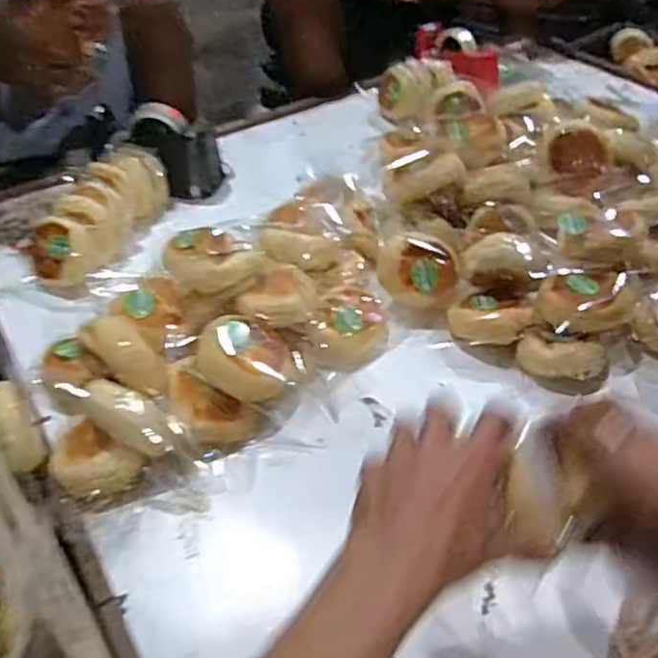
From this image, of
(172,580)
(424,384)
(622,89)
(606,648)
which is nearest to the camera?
(606,648)

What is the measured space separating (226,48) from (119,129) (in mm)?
1545

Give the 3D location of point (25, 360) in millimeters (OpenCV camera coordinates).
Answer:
(-361, 37, 816)

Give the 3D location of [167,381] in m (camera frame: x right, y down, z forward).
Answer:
(-0.163, 0.053, 0.685)

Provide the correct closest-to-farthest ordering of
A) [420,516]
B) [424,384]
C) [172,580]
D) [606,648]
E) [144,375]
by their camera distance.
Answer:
1. [420,516]
2. [606,648]
3. [172,580]
4. [144,375]
5. [424,384]

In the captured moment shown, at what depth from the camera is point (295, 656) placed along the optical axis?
292 millimetres

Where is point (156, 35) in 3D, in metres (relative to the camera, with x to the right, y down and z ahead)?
(-0.307, -0.526, 1.219)

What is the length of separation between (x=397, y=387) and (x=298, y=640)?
46.3cm

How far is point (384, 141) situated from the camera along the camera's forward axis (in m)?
1.114

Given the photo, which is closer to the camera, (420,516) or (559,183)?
(420,516)

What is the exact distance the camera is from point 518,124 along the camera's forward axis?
0.997 meters

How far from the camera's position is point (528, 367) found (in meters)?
0.746

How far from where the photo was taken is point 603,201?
0.950 metres

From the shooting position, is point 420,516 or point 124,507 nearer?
point 420,516

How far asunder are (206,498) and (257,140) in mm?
763

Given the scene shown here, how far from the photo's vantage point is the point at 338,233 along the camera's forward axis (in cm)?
87.9

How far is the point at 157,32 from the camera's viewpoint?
3.988 feet

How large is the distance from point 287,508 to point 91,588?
187 mm

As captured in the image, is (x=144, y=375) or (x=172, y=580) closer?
(x=172, y=580)

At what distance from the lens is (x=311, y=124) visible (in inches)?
48.83

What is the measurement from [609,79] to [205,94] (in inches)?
63.39

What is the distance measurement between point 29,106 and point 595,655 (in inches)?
47.92

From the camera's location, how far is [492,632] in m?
0.560
